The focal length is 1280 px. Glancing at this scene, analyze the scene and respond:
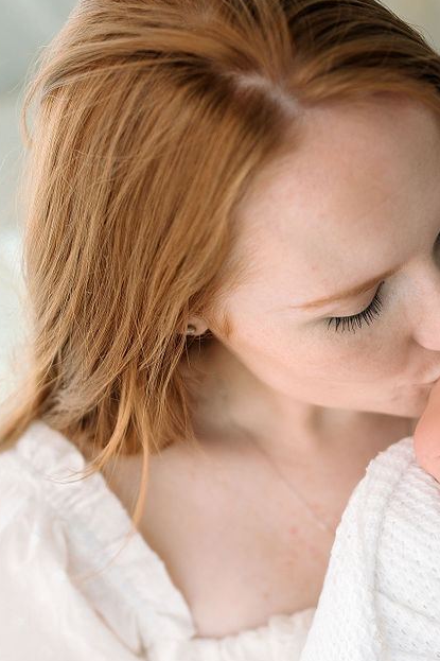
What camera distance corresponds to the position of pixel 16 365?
1.08 m

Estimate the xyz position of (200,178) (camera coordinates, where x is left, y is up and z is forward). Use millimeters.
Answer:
(12, 101, 860)

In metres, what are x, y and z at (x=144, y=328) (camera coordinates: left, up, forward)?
(0.05, 0.00, 0.93)

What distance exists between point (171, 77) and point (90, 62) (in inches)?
2.5

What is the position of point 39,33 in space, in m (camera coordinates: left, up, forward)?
(0.31, 0.51, 2.25)

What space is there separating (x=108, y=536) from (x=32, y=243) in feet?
0.76

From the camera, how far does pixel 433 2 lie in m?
2.70

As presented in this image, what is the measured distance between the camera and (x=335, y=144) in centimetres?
84

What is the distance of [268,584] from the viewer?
41.0 inches

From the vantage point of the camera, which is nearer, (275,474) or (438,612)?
(438,612)

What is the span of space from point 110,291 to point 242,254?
0.11 meters

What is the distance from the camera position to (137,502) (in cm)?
102

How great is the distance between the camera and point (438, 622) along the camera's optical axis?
851 mm

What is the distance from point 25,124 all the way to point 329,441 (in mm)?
362

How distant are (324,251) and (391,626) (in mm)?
259

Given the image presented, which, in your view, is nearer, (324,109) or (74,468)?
(324,109)

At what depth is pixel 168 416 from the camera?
3.37ft

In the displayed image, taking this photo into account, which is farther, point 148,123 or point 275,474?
point 275,474

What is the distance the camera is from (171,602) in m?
1.01

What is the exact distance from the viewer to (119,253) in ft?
3.01

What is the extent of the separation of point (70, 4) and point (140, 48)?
140 centimetres
